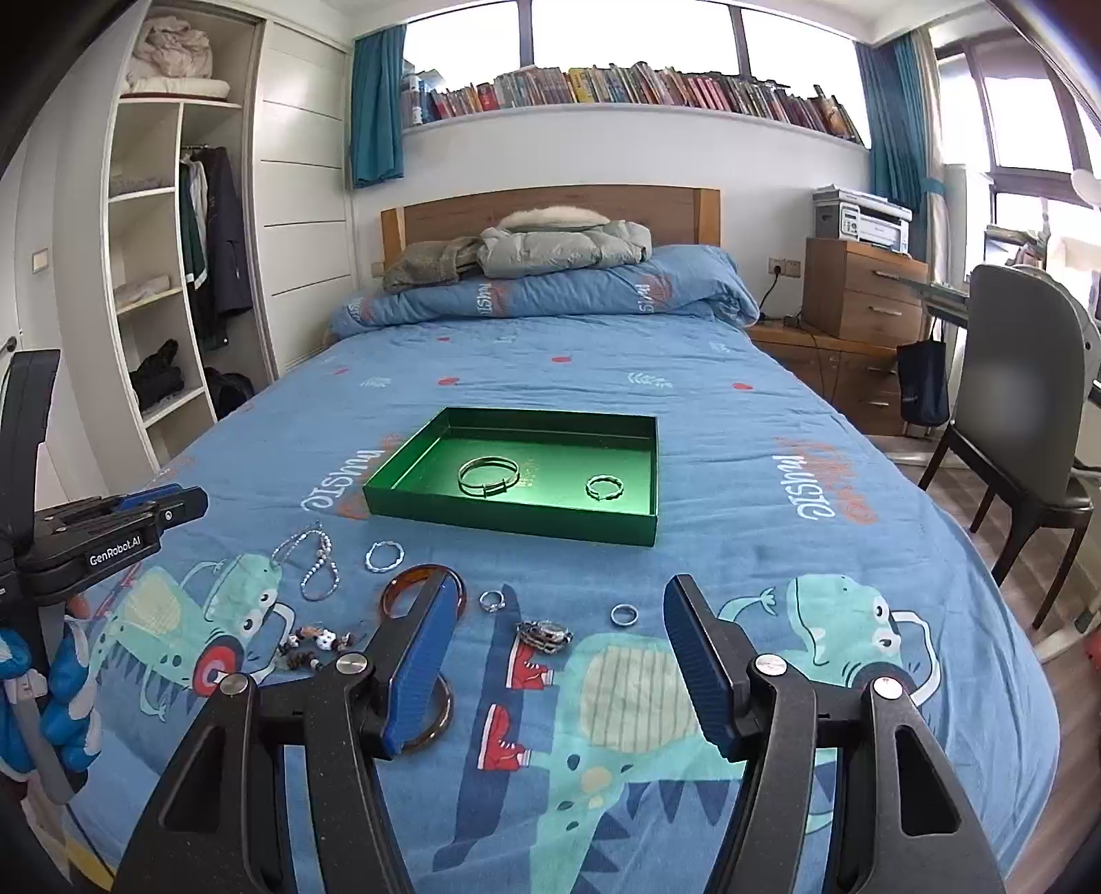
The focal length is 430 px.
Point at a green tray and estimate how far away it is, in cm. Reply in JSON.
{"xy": [509, 516], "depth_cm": 39.0}
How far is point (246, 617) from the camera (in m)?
0.302
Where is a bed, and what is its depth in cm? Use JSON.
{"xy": [757, 481], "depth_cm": 45.8}
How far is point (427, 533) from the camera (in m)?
0.401
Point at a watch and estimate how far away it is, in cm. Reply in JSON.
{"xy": [544, 632], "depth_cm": 29.0}
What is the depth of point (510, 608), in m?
0.318
